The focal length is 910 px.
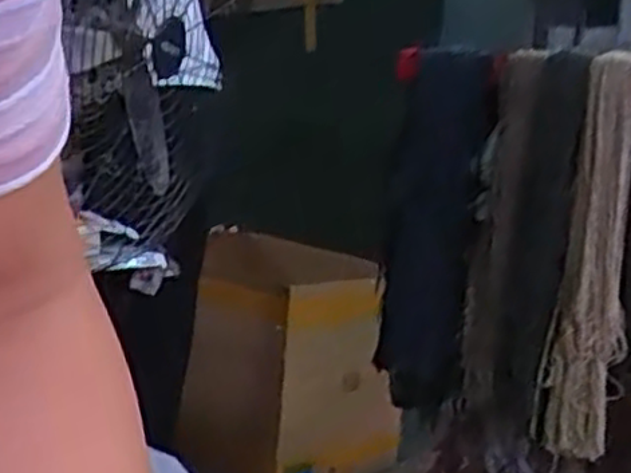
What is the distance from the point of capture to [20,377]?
0.31m

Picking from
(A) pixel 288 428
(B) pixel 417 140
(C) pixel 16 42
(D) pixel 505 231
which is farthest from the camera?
(A) pixel 288 428

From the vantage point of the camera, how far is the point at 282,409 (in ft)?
6.77

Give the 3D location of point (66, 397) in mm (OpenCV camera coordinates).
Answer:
(-85, 55, 307)

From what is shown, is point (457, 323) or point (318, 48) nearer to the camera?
point (457, 323)

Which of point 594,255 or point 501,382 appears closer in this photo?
point 594,255

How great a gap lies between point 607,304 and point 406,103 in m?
0.54

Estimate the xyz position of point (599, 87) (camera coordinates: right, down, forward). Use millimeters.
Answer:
(371, -194, 1196)

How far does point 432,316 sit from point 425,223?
0.15 metres

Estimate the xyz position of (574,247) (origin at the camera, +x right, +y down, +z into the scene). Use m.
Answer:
(0.338, 0.014, 1.195)

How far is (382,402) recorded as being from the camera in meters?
2.01

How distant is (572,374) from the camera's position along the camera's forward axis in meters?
1.19

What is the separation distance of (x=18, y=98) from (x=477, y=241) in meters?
1.11

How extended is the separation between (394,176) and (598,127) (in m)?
0.43

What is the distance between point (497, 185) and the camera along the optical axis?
130.8 centimetres

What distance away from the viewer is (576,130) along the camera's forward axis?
120.3 cm

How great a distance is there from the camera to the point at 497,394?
1.31 metres

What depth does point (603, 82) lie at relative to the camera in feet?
3.93

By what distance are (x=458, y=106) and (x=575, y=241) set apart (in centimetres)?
30.6

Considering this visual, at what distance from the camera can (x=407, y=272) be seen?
4.754 feet

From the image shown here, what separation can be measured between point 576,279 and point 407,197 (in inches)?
14.71

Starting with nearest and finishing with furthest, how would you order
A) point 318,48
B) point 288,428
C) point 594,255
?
point 594,255 < point 288,428 < point 318,48

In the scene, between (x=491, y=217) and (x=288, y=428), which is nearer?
(x=491, y=217)
